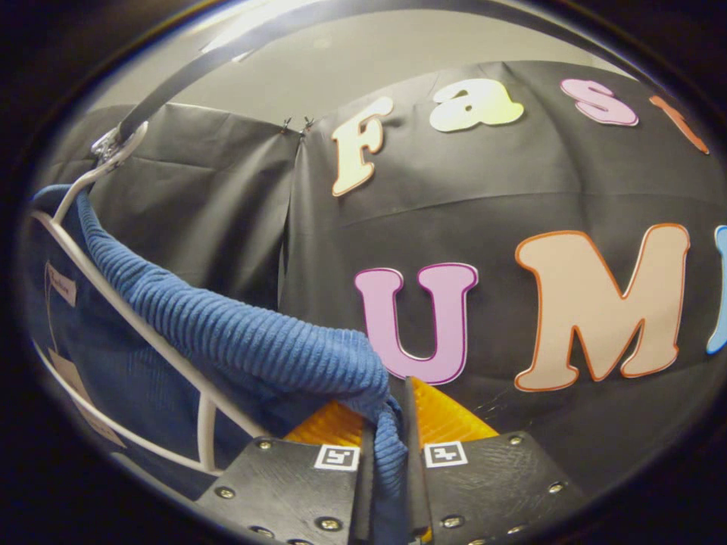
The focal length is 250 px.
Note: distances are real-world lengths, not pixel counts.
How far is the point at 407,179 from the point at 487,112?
283 mm

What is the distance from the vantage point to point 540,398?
27.8 centimetres

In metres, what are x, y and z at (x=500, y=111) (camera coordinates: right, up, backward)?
(0.294, 0.424, -0.363)

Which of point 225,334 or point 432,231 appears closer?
point 225,334

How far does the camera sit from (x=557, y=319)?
27.5 centimetres

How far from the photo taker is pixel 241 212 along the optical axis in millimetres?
709

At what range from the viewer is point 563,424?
230 millimetres

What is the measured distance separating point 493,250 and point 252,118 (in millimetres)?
1083

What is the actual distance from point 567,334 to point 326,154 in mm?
897

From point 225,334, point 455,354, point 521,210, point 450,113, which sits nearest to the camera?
point 225,334

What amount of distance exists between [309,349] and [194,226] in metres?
0.714

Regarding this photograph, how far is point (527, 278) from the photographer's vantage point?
321 millimetres

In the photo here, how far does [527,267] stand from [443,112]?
0.488 metres

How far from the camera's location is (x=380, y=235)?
0.545 metres

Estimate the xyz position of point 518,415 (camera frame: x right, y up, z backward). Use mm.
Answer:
(273, -296, -296)

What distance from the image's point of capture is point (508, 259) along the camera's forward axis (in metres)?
0.346

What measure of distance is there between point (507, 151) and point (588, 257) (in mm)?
277

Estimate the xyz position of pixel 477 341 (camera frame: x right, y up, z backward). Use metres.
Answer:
(0.198, -0.137, -0.373)

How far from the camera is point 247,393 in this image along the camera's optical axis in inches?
4.67

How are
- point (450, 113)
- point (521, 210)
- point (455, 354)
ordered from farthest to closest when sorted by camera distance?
1. point (450, 113)
2. point (455, 354)
3. point (521, 210)

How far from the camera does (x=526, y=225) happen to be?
1.066ft

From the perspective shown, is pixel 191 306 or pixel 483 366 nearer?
pixel 191 306

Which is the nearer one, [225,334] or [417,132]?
[225,334]
